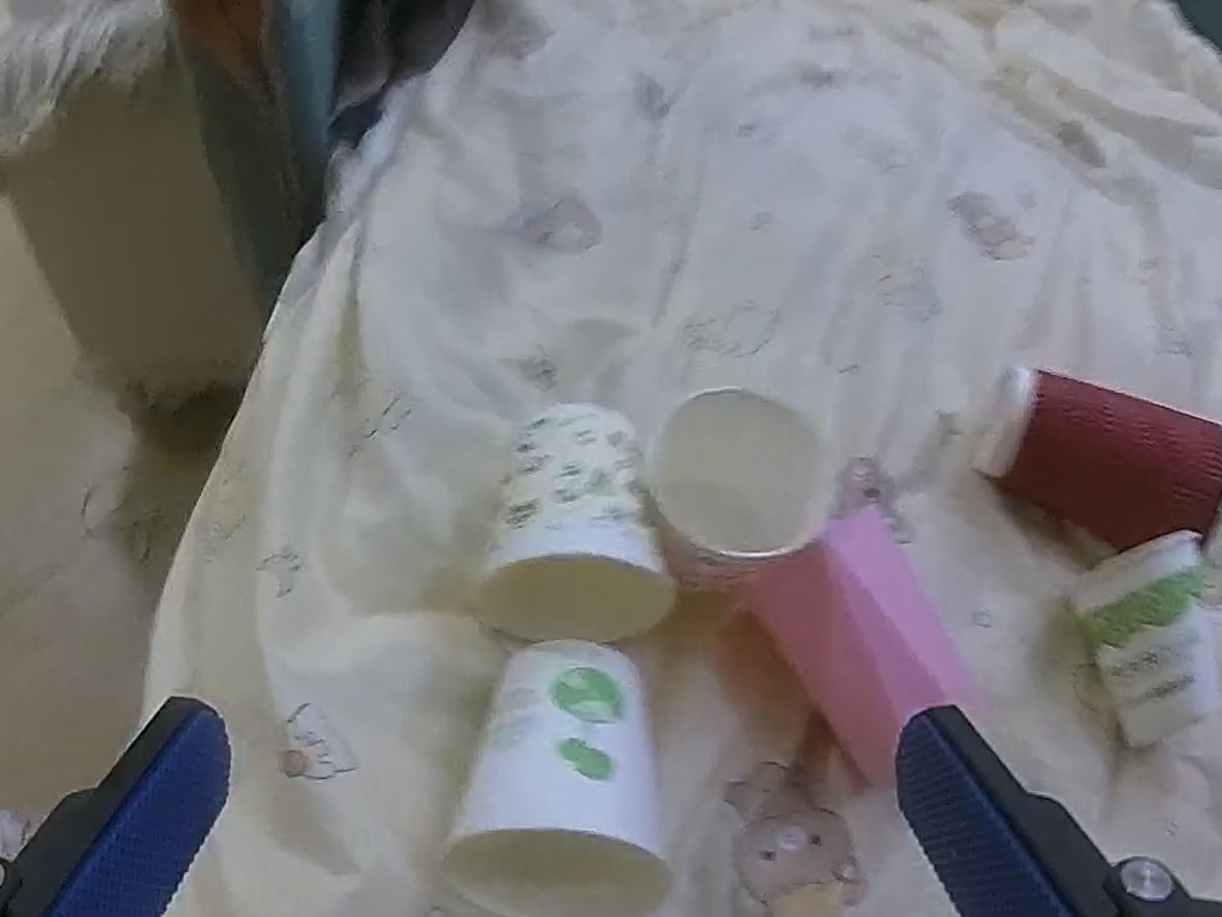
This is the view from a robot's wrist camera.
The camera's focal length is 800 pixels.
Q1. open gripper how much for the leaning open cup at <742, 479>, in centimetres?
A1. Roughly 6.8cm.

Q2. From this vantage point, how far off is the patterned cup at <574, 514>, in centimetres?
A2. Close to 27.1cm.

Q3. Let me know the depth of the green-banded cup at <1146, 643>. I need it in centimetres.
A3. It's roughly 26.5cm from the lens.

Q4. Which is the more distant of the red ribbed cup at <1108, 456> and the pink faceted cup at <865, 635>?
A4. The red ribbed cup is more distant.

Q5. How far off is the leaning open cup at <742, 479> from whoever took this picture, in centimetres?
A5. The depth is 28.3cm.

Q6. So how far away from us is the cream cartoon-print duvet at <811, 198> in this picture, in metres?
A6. The depth is 0.498m.

